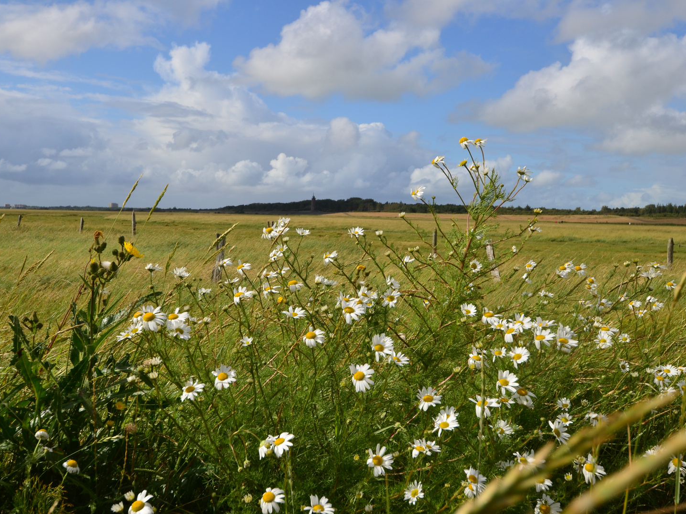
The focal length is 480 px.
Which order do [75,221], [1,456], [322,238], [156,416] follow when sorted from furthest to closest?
[75,221] > [322,238] > [156,416] > [1,456]

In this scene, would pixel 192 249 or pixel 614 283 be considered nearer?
pixel 614 283

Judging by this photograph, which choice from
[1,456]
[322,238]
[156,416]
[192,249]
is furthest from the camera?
[322,238]

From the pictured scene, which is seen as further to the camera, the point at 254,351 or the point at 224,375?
the point at 254,351

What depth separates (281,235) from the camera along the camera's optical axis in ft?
10.3

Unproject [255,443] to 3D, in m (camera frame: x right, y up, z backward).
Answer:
(-0.41, -0.87, -2.22)

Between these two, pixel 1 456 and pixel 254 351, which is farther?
pixel 254 351

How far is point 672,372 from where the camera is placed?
2.95 metres

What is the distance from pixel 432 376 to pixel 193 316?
6.45 ft

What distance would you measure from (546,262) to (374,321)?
10412 mm

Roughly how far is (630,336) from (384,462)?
3.33 m

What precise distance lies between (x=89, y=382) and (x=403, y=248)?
67.5 feet

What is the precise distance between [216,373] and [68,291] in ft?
17.9

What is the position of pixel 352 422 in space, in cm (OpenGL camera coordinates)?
(4, -78, -225)

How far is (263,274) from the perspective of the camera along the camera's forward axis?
10.1 feet

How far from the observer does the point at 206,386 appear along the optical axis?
231cm

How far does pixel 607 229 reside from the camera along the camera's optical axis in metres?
53.0

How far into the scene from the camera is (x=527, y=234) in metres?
3.33

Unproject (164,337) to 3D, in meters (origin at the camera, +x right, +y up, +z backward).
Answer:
(-0.94, -0.43, -2.51)

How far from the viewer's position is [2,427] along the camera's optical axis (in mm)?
1971

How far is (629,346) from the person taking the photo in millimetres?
3633

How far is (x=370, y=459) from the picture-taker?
74.2 inches

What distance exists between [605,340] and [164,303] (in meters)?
3.01
